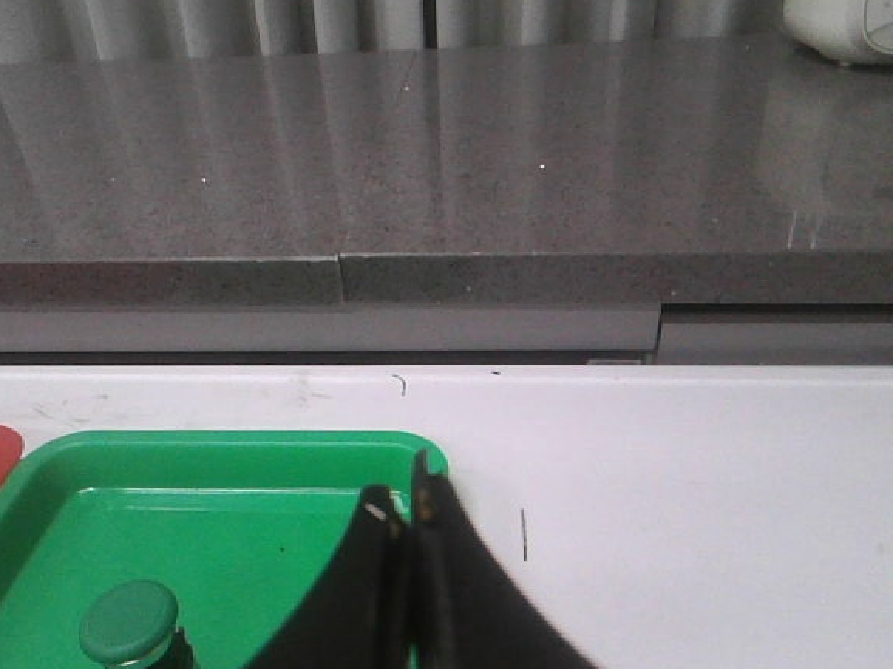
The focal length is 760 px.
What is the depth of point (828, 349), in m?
0.544
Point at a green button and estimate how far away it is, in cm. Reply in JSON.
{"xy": [129, 624], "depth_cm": 29.9}
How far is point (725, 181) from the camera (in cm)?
60.2
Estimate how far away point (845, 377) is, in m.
0.531
